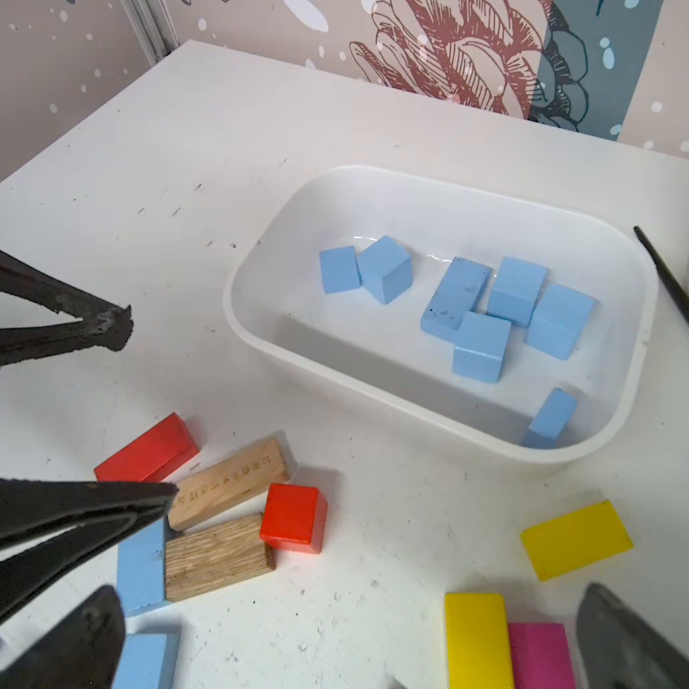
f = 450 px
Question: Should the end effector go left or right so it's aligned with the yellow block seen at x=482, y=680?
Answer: right

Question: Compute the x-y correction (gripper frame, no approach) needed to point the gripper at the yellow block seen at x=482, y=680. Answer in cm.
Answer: right: 5.8, then down: 12.7

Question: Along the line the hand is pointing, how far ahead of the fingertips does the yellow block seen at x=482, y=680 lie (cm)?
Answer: 5.8

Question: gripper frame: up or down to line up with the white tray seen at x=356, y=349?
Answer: down

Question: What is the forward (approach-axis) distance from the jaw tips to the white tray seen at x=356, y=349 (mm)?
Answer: 237

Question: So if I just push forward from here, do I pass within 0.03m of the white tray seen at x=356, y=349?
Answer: Nope.

